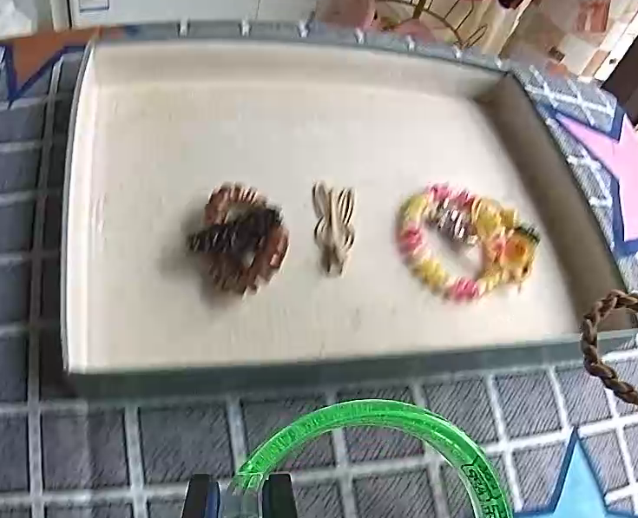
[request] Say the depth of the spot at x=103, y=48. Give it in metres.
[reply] Roughly 0.287 m
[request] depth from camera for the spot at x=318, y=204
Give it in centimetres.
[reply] Roughly 28.5 cm
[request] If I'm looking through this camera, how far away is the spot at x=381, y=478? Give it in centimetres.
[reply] Roughly 21.8 cm
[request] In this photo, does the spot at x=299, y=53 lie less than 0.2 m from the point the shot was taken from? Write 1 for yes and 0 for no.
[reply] 0
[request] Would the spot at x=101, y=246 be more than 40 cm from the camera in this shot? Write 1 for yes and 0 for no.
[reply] 0
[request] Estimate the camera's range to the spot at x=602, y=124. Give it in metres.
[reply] Roughly 0.438 m
